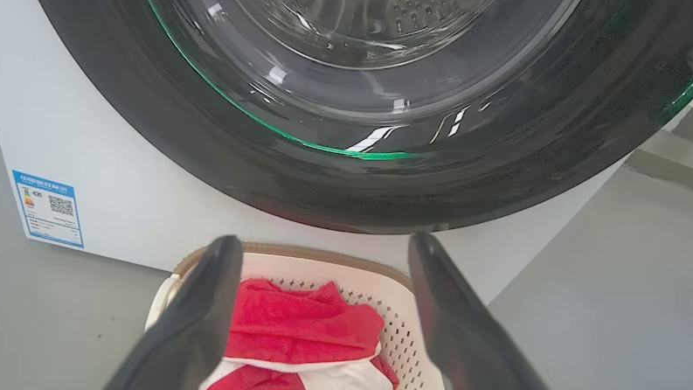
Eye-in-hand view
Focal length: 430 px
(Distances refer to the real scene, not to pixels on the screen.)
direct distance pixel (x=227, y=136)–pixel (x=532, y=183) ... 0.259 m
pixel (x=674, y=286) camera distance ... 0.898 m
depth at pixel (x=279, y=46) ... 0.362 m
